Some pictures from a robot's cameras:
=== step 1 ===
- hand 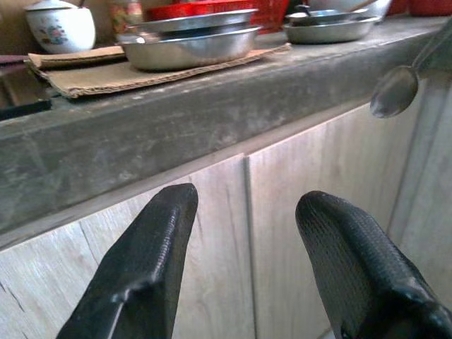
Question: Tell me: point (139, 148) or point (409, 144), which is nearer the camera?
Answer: Point (139, 148)

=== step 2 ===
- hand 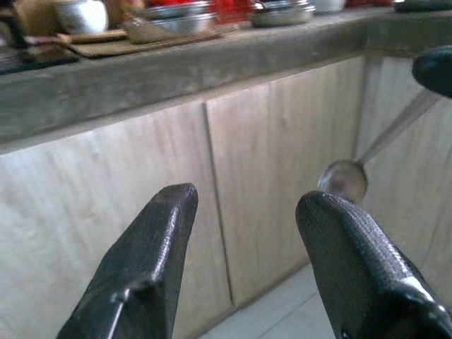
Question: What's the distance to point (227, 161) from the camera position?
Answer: 61.6 centimetres

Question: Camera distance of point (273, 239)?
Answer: 84.5 centimetres

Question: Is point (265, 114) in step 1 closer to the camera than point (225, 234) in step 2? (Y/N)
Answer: Y

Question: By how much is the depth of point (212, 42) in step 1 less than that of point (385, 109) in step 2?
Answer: 47.5 centimetres

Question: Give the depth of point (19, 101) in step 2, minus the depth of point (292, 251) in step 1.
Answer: -13.8 centimetres

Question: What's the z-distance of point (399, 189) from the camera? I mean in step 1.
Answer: 73.4 centimetres

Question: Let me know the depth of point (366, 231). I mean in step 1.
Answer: 6.9 centimetres

